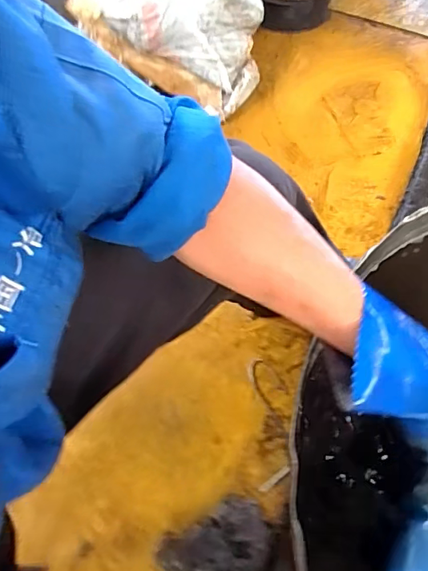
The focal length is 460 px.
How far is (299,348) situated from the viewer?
874 mm

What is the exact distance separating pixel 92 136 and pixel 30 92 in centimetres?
4.2

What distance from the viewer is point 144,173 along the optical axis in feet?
1.069

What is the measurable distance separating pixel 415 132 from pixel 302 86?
0.313 metres

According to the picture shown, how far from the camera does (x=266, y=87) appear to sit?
1.096 m

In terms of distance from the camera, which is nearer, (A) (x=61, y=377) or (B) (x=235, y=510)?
(A) (x=61, y=377)

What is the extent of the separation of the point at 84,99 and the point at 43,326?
13.6cm

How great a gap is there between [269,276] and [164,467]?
0.582m

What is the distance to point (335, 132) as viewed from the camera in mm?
1012

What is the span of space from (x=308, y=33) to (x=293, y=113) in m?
0.276

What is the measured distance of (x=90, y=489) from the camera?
0.888 meters

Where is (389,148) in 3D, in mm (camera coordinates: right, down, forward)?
(410, -321, 970)

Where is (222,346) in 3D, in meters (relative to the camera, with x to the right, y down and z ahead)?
(0.029, 0.096, 0.907)

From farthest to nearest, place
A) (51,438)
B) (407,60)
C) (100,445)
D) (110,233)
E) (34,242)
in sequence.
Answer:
1. (407,60)
2. (100,445)
3. (51,438)
4. (110,233)
5. (34,242)

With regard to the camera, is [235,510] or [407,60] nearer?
[235,510]

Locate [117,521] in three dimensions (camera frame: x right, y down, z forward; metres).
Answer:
(-0.122, 0.333, 0.856)

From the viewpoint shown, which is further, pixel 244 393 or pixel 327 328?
pixel 244 393

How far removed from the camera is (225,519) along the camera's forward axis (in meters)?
0.803

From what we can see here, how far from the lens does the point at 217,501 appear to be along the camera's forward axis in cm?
83.1

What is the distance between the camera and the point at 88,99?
277 mm

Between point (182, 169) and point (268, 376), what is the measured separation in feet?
2.006

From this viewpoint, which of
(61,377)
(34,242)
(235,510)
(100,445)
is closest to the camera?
(34,242)

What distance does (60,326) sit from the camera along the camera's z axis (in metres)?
0.329
